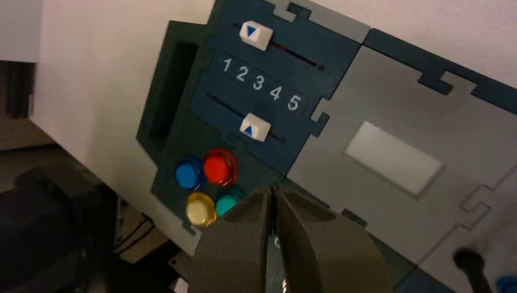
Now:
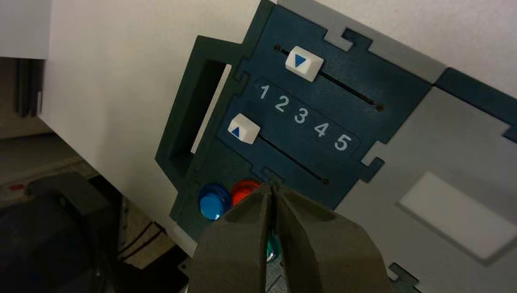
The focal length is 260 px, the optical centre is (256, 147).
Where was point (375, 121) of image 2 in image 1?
[319, 81]
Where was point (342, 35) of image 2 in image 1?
[287, 9]
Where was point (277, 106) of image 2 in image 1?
[238, 76]
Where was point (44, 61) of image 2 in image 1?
[35, 64]
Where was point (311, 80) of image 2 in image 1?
[263, 49]
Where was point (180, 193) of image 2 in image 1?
[159, 169]
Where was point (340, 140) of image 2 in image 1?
[292, 100]
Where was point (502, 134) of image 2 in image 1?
[417, 80]
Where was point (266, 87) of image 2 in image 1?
[228, 60]
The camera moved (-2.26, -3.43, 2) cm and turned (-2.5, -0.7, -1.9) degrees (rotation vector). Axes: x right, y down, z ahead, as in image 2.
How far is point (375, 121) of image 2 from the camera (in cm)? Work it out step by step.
Match in image 1: (319, 81)
Lens distortion: small
Without the rotation = (319, 81) rotated by (2.5, 0.7, 1.9) degrees = (326, 71)
Disparity in y = 71 − 121 = -50 px
Pixels from centre = 71 − 147 = -76 px
Depth = (focal length × move down − pixels from centre × move ahead) / disparity = (260 × (-3.43) − (-76) × 2) / (-50) = (-891.8 − (-152)) / (-50) = -739.8 / (-50) = 14.8 cm
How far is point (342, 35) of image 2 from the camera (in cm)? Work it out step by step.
Match in image 1: (287, 9)
Lens distortion: small
Without the rotation = (287, 9) rotated by (2.5, 0.7, 1.9) degrees = (296, -5)
Disparity in x = 296 − 342 = -46 px
Pixels from centre = 296 − 256 = 40 px
Depth = (focal length × move right − pixels from centre × move ahead) / disparity = (260 × (-2.26) − 40 × 2) / (-46) = (-587.6 − 80) / (-46) = -667.6 / (-46) = 14.5 cm
